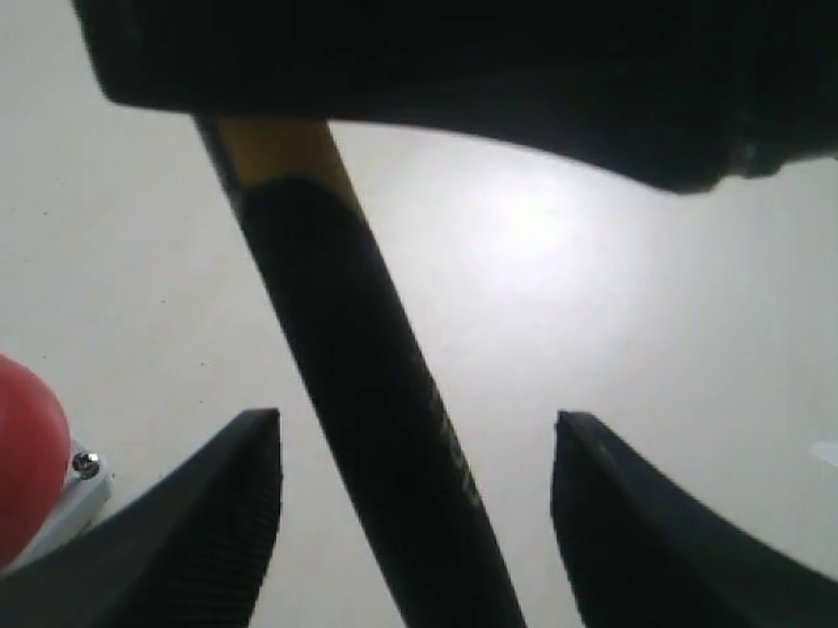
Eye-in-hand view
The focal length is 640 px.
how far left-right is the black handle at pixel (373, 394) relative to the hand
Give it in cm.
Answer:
0.8 left
